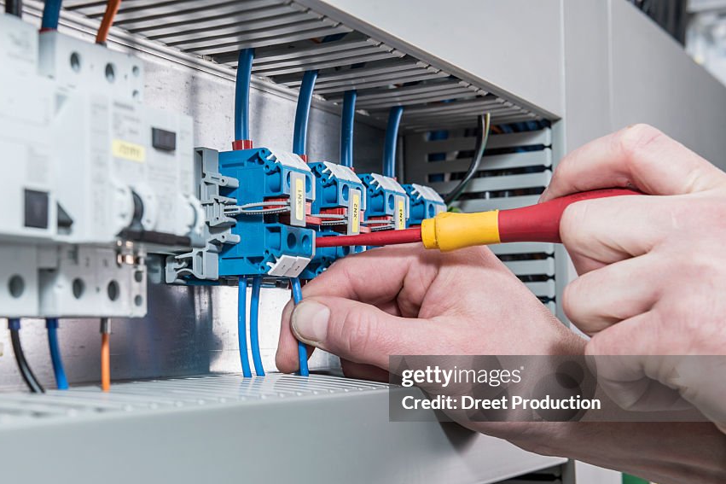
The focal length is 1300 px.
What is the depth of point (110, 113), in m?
0.496
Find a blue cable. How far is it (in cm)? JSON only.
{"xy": [300, 343], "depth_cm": 67.3}
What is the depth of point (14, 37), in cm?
49.0
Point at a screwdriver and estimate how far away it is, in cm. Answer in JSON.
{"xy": [479, 225], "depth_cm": 60.7}
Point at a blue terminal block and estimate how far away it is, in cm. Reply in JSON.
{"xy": [267, 213], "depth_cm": 63.3}
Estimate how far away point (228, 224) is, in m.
0.640
